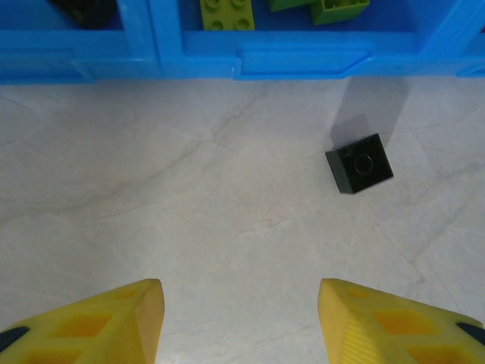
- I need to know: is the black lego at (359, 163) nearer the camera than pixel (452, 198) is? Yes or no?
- yes
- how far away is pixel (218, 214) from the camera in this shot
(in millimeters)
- ~207 millimeters
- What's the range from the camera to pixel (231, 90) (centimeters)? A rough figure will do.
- ~21 centimeters
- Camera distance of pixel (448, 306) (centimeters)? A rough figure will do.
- ~23 centimeters
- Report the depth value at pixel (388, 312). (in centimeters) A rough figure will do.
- ~7 centimeters
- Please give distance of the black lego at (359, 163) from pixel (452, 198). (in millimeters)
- ~96 millimeters
